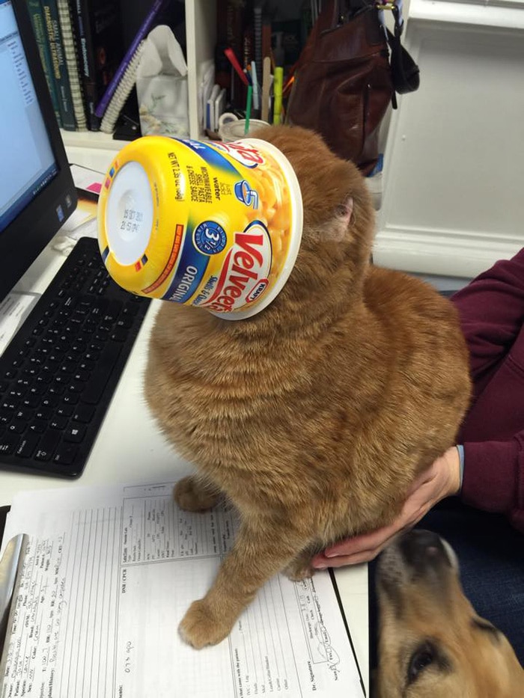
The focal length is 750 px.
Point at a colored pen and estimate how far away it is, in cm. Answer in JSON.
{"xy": [278, 94], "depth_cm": 105.9}
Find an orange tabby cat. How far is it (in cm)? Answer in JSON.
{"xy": [306, 392], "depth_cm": 50.7}
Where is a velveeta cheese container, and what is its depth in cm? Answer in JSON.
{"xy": [201, 223], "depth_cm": 41.0}
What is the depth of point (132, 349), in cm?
69.2
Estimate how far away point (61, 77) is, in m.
1.015
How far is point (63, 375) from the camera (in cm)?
64.2
